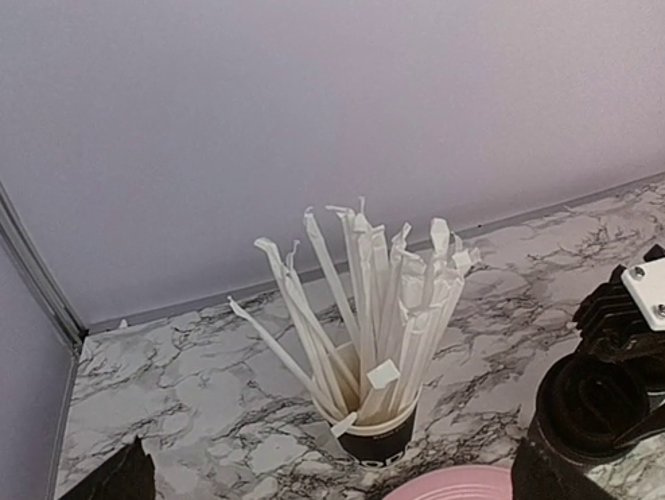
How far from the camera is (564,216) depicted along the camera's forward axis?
0.639 meters

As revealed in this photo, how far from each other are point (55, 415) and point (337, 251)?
468mm

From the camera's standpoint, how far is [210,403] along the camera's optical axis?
1.580ft

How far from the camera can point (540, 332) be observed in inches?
18.98

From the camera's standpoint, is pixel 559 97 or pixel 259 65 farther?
pixel 559 97

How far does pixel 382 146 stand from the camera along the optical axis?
22.40 inches

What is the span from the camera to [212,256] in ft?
2.003

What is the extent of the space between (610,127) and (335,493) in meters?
0.657

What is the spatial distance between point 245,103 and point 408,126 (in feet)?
0.676

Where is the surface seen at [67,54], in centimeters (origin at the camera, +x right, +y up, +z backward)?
(-30.0, 21.9, -42.2)

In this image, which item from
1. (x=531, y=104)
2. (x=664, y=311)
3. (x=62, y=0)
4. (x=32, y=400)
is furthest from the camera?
(x=531, y=104)

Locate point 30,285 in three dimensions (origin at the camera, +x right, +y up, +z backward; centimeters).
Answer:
(-43.0, -5.3, -54.9)

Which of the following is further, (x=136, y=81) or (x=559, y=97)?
(x=559, y=97)

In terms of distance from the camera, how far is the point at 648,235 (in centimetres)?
56.8

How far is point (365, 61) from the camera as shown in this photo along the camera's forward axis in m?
0.501

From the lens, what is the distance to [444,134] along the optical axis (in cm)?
57.5

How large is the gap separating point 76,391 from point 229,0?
1.696 ft

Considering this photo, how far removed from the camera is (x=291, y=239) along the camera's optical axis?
61.9 cm

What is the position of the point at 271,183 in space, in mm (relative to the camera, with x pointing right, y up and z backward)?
(-77, 83, -568)

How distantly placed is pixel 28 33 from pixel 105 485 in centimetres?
52.6

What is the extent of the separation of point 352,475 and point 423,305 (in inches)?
8.81

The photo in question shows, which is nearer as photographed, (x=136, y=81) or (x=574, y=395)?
(x=574, y=395)

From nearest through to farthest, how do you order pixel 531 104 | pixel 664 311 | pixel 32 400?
pixel 664 311 → pixel 32 400 → pixel 531 104
